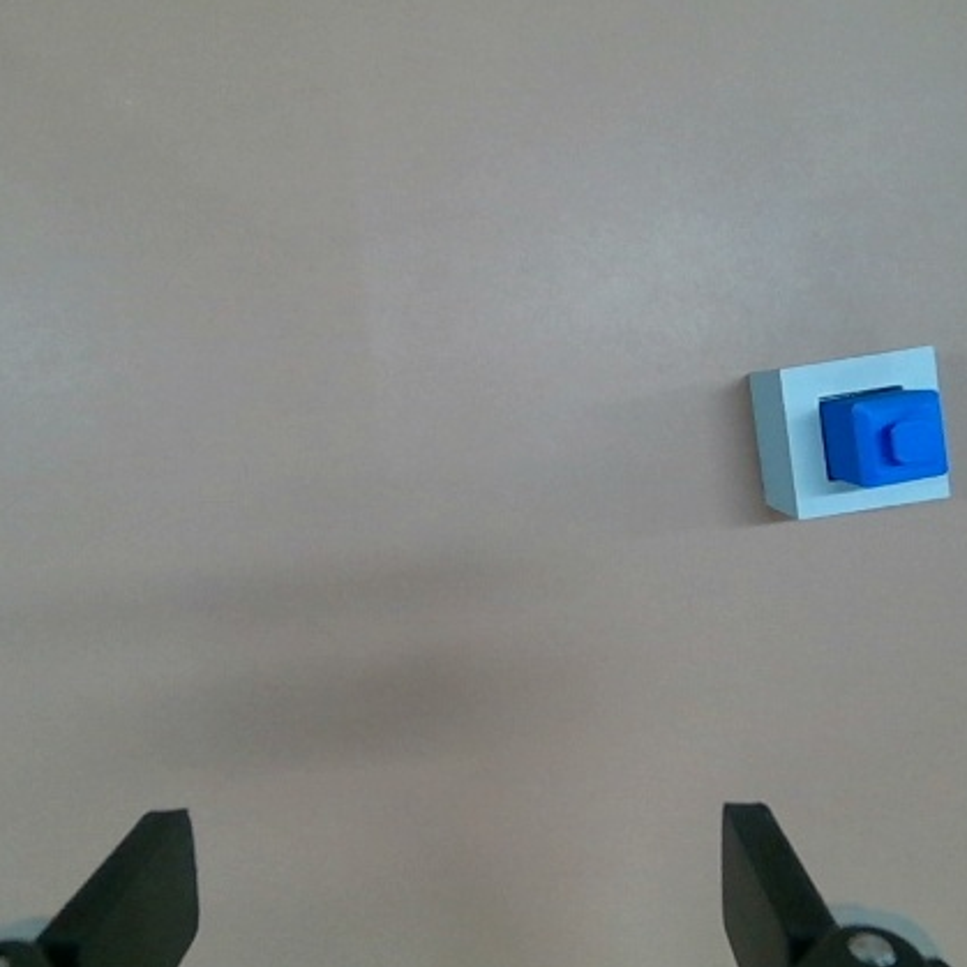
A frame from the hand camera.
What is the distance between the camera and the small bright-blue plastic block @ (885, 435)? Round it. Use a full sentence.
The camera is separated from the small bright-blue plastic block @ (885, 435) by 18 in.
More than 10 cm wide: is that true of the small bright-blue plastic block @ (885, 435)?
No
